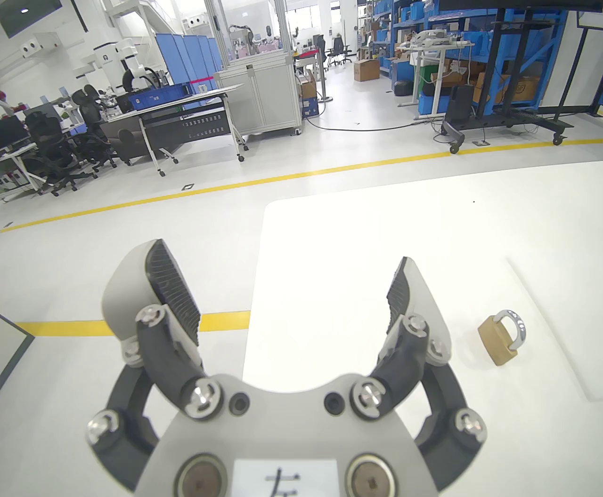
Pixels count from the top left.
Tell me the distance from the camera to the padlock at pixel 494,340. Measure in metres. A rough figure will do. 0.2 metres
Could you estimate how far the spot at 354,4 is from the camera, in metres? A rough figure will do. 5.1 metres
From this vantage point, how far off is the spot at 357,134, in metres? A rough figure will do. 2.7 metres
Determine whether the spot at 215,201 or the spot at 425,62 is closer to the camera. the spot at 215,201
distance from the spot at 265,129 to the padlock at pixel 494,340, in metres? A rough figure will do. 3.4 metres
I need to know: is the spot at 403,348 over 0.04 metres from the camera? yes
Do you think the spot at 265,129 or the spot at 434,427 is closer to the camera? the spot at 434,427
